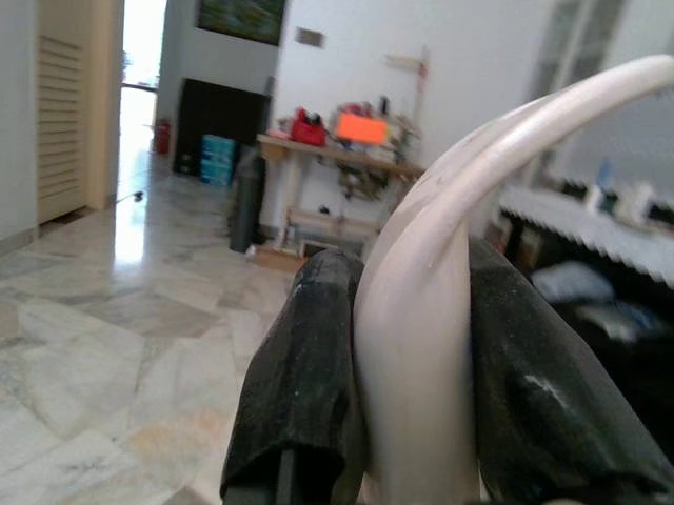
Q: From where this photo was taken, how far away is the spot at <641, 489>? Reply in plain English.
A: The depth of the spot at <641, 489> is 7.6 cm.
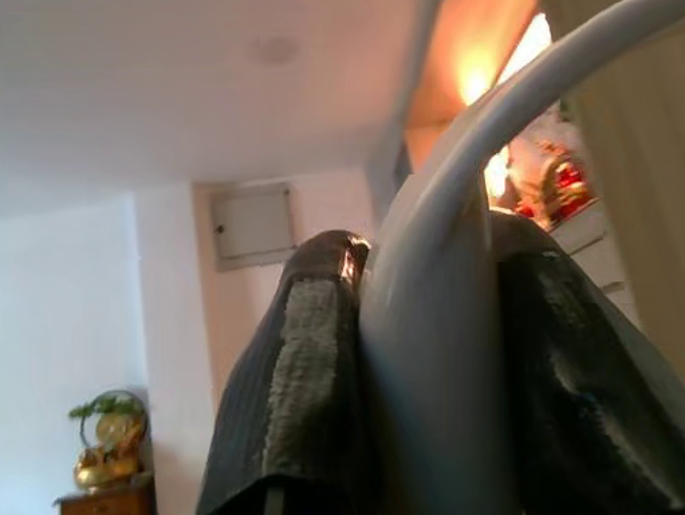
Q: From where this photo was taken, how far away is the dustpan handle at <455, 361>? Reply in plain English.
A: The depth of the dustpan handle at <455, 361> is 6.3 cm.
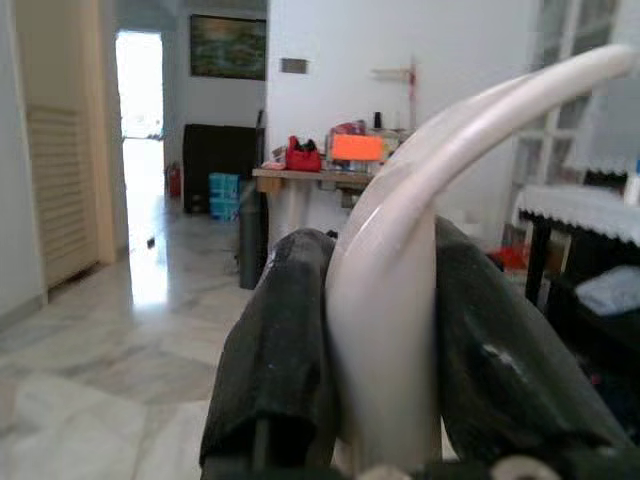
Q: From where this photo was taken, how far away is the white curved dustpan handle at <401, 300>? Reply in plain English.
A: The depth of the white curved dustpan handle at <401, 300> is 6.4 cm.
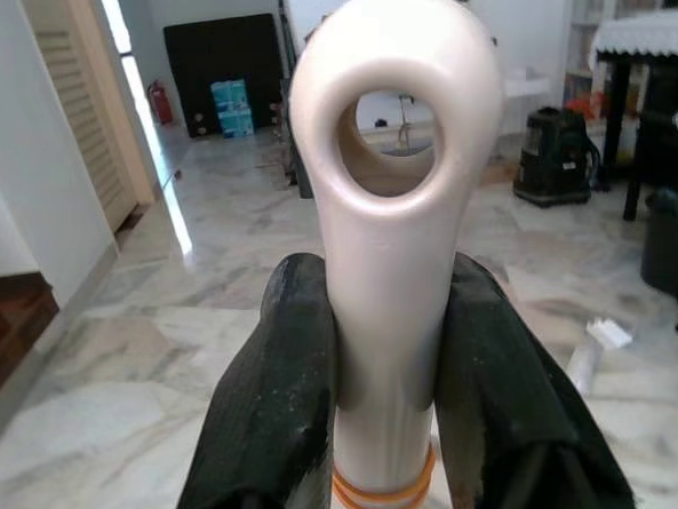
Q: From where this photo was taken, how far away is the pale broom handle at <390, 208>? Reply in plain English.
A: The depth of the pale broom handle at <390, 208> is 6.2 cm.
